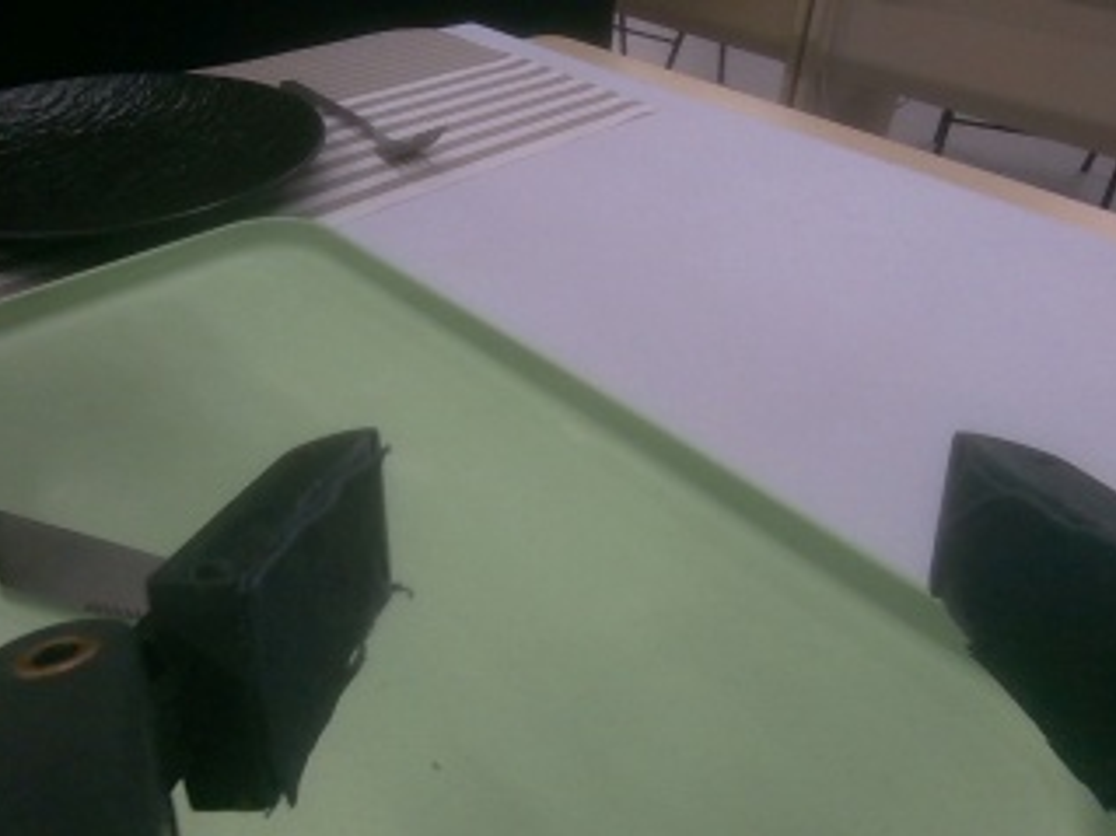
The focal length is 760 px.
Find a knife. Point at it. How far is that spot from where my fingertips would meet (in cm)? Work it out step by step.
Where the fingertips would meet: pixel (649, 478), depth ≈ 11.2 cm
Knife: pixel (82, 571), depth ≈ 20.6 cm
Ahead = object depth - fingertip depth = 20.6 - 11.2 = 9.4 cm
Right of the fingertips ≈ -14.7 cm
Down from the fingertips ≈ 3.3 cm
Straight-line distance = sqrt(ahead^2 + right^2 + down^2) = sqrt(9.4^2 + (-14.7)^2 + 3.3^2) = 17.8 cm
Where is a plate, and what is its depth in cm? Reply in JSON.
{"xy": [89, 155], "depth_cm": 39.3}
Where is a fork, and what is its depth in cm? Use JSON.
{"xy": [397, 148], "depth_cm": 43.6}
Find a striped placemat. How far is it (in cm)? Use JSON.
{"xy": [414, 78], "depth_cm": 52.6}
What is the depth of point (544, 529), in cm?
23.0
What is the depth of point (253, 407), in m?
0.264
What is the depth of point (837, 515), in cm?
24.3
